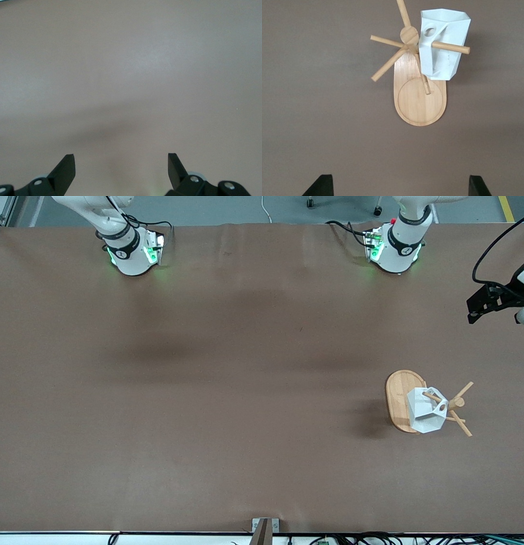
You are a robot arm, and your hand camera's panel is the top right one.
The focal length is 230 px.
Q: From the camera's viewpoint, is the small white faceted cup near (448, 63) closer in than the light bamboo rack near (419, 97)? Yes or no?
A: yes
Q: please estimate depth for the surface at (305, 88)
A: 65.6 cm
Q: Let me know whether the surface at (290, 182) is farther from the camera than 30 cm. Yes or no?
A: yes
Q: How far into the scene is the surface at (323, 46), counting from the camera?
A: 63.7 cm
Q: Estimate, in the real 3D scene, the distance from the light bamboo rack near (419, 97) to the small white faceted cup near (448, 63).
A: 24.2 cm
